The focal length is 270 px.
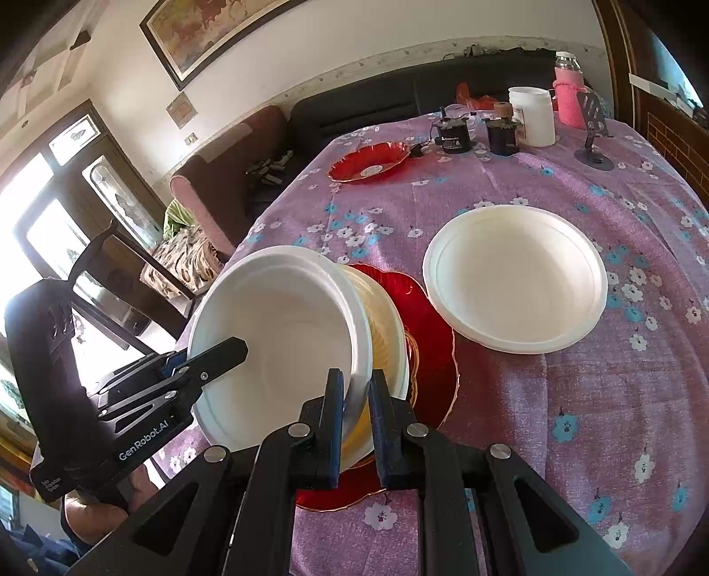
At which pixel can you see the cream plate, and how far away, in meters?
[387, 336], 0.145 meters

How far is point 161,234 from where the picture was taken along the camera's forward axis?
103.68 inches

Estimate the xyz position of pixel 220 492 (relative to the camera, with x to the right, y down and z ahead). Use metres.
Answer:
(-0.034, 0.049, 0.053)

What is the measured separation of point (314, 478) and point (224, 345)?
12.5 centimetres

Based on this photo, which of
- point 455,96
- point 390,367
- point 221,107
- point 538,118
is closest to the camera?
point 390,367

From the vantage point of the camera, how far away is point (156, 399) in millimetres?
109

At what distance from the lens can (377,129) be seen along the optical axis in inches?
25.14

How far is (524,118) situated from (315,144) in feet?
4.883

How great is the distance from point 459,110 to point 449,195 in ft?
0.748

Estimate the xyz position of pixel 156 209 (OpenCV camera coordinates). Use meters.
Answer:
(-2.340, -1.168, 2.525)

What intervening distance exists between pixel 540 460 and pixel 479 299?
0.148m

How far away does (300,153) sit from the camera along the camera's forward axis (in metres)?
1.588

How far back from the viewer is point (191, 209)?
123.4 centimetres

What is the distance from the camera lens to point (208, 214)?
1.239m

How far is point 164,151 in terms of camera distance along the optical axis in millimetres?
2032

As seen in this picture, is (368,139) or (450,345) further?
(368,139)

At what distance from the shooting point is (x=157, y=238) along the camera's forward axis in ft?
8.619

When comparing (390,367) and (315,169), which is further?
(315,169)
